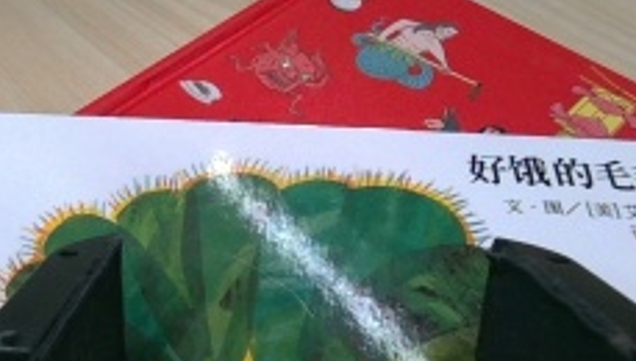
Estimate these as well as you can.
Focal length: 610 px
[request] the depth at the spot at pixel (456, 198)? Roughly is fine.
[reply] 13 centimeters
[request] How far is the spot at pixel (587, 184) from me, looking through this camera? Roughly is fine.
[reply] 14 centimeters
[request] From this vantage point, how far off is the spot at pixel (348, 301)? Roughly is fine.
[reply] 11 centimeters
[request] Which is nearer in depth, the spot at pixel (615, 95) or the spot at pixel (237, 223)?
[reply] The spot at pixel (237, 223)
[request] Which is the far one, the spot at pixel (170, 226) or the spot at pixel (509, 267)?
[reply] The spot at pixel (170, 226)
